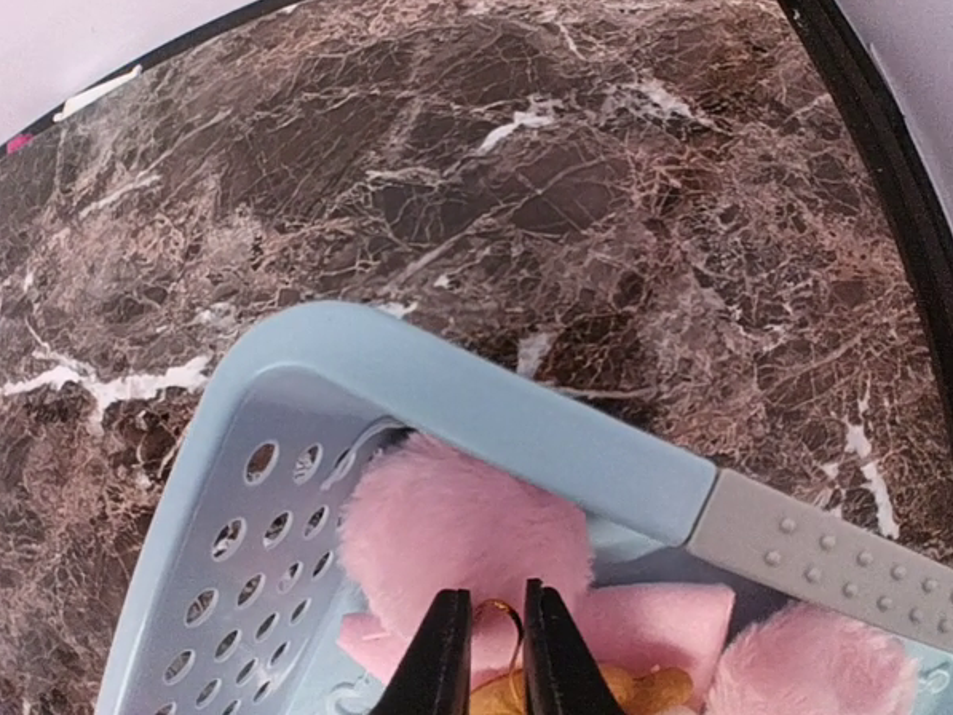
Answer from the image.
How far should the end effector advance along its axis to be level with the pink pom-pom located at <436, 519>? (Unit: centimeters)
1.6 centimeters

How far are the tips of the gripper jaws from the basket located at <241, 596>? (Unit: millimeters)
50 millimeters

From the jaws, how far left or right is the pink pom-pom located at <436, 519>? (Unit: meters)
0.012 meters to the left

